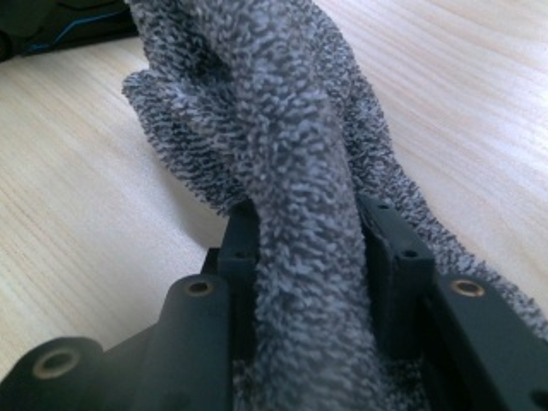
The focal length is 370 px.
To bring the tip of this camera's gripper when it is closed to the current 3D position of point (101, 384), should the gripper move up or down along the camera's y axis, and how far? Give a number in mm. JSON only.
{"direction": "down", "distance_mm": 20}

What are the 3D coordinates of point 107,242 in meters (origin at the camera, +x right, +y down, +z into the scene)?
(-0.053, 0.012, 0.118)

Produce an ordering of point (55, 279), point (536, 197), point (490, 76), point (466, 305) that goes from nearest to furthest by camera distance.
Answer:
point (466, 305) → point (55, 279) → point (536, 197) → point (490, 76)

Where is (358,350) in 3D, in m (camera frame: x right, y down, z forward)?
(0.015, 0.026, 0.068)

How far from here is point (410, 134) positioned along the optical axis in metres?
0.144

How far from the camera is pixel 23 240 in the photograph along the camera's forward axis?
11.7 centimetres

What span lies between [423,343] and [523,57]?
15.9cm

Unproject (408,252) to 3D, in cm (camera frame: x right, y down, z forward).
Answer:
(2.6, 0.9, 7.3)

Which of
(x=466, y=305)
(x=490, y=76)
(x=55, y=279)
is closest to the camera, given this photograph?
(x=466, y=305)

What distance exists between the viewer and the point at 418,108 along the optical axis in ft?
0.494

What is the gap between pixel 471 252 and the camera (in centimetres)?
10.9

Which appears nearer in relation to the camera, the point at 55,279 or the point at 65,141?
the point at 55,279

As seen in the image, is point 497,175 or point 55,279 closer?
point 55,279

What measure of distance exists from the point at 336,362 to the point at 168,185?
77 mm

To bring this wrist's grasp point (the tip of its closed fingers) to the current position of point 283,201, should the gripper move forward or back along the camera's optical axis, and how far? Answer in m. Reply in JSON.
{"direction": "back", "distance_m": 0.041}

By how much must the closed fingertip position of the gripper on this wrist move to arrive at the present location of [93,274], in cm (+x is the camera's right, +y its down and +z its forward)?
(-6.4, 1.5, 0.1)

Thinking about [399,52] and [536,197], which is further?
[399,52]

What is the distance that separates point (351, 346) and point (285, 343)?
1.2 cm

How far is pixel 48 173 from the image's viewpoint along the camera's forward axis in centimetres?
12.8

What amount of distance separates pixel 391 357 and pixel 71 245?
0.098 m

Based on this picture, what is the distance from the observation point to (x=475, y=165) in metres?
0.139

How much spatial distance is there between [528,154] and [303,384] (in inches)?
5.21

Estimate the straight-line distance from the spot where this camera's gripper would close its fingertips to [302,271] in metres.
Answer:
0.044

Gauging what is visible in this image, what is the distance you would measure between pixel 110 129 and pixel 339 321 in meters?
0.112

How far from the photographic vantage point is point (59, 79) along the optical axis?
0.483 ft

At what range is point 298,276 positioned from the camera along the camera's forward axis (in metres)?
0.069

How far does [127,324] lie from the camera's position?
10.7 cm
